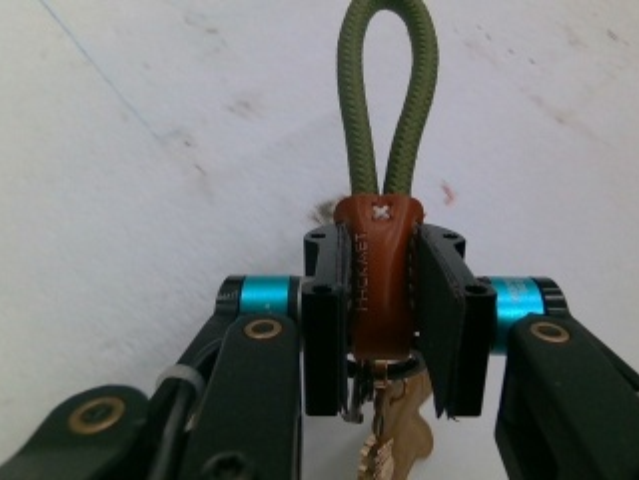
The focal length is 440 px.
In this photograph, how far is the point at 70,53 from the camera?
220 mm

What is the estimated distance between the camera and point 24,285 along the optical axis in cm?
16.8

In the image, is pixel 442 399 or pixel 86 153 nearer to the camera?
pixel 442 399

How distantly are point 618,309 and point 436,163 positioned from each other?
0.11m

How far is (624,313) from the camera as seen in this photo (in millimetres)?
188

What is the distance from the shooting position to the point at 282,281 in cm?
8.9

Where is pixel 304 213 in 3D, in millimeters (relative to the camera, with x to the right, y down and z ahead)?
(-6, -12, 194)

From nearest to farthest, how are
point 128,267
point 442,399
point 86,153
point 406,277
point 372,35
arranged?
point 442,399, point 406,277, point 128,267, point 86,153, point 372,35

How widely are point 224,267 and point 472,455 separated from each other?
0.12 meters

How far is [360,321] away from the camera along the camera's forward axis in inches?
4.00

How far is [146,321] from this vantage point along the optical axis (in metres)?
0.17

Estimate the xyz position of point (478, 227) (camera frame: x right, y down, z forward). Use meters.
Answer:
(0.075, -0.006, 0.200)

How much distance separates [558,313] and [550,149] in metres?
0.18

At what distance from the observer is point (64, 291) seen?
169 mm

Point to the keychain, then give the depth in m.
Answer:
[380,271], 0.103 m

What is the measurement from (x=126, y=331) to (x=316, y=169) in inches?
4.15

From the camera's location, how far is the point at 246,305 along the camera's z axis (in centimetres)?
8.6

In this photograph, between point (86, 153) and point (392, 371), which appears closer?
point (392, 371)
